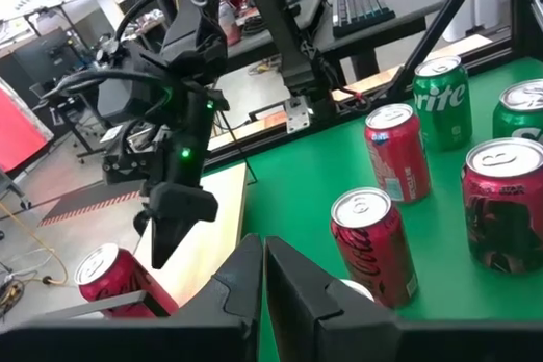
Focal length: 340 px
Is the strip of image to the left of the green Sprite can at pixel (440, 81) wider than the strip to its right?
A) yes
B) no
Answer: A)
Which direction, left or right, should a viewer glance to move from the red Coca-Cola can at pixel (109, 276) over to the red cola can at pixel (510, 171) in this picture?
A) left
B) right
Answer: B)
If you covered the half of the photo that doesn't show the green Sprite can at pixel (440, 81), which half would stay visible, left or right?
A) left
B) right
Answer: B)
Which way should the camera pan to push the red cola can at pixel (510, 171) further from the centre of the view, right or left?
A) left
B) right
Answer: A)
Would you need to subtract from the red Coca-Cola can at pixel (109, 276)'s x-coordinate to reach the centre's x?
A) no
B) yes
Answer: A)
